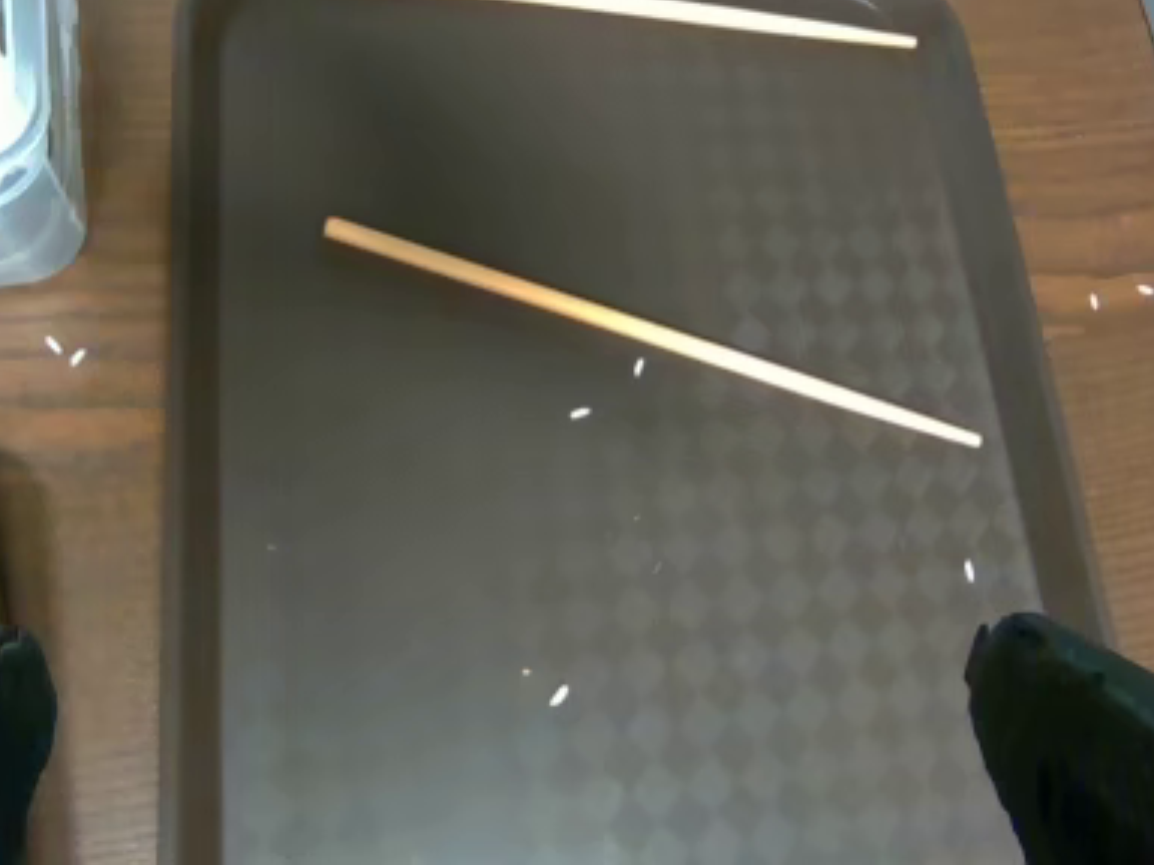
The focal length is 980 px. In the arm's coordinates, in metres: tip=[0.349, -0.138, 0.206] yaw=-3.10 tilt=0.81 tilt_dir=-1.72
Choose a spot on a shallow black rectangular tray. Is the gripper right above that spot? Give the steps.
Shallow black rectangular tray: pixel (563, 635)
Going straight down, the gripper lands at: (368, 665)
Offset right in the image ≈ 0.059 m
Offset up in the image ≈ 0.010 m
Image right, in the arm's axes = (cos(yaw), sin(yaw)) = (cos(-3.10), sin(-3.10)) = (-0.999, -0.042)
Image up, in the arm's axes = (-sin(yaw), cos(yaw)) = (0.042, -0.999)
Move = offset right × image right + offset up × image up = 0.059 × (-0.999, -0.042) + 0.010 × (0.042, -0.999) = (-0.059, -0.012) m
Target = tip + move = (0.349, -0.138) + (-0.059, -0.012) = (0.290, -0.150) m
Length of the move = √((-0.059)² + (-0.012)²) = 0.060 m
Lined up (within 0.02 m)? 0.060 ≥ 0.02, so no
